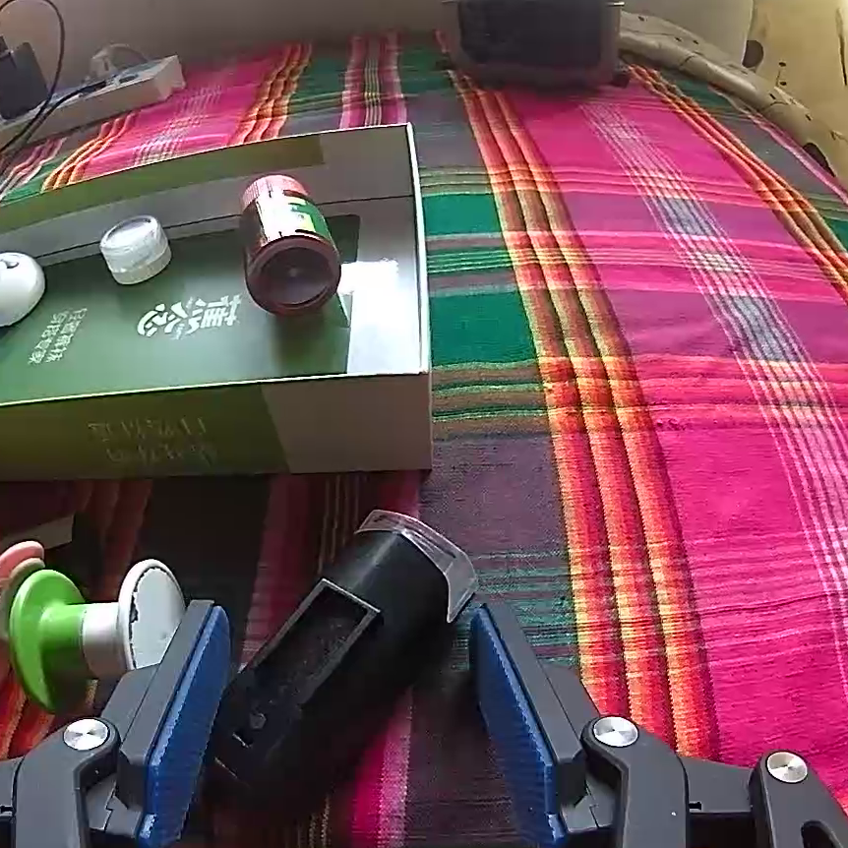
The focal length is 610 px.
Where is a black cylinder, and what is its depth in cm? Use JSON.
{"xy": [338, 661], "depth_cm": 10.8}
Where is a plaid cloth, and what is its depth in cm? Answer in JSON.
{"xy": [742, 395], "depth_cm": 15.5}
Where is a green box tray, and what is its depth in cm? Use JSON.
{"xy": [151, 435], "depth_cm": 15.1}
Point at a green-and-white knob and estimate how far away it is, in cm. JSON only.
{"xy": [83, 627], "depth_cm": 11.4}
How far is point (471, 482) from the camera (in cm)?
15.3
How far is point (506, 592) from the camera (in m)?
0.133
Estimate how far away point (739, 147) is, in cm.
26.3
